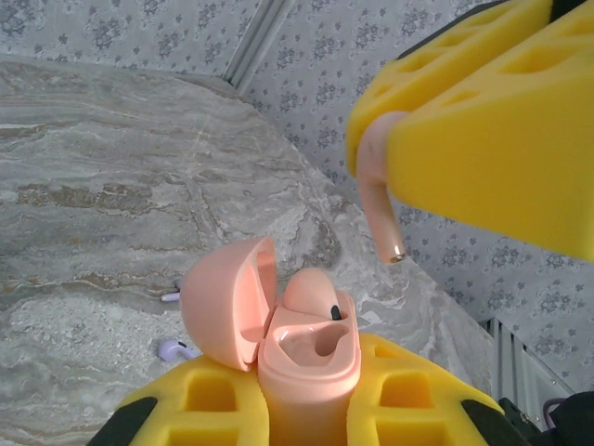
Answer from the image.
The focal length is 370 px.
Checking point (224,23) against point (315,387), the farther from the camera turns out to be point (224,23).
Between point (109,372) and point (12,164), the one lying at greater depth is point (12,164).
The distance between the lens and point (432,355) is 49.1cm.
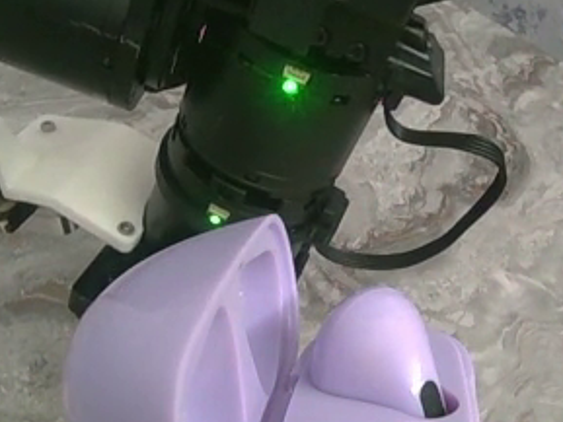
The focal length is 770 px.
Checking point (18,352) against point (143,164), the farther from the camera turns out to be point (18,352).
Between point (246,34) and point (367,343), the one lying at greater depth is point (246,34).
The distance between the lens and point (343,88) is 21.1cm.
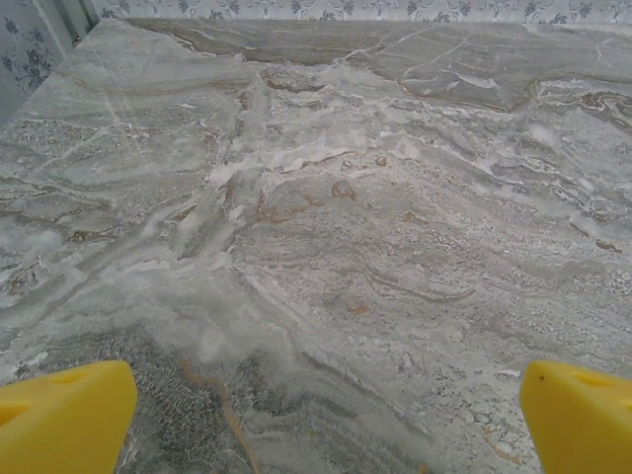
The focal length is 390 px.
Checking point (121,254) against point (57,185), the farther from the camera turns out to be point (57,185).
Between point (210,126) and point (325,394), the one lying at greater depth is point (210,126).
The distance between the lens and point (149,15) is 38.8cm.
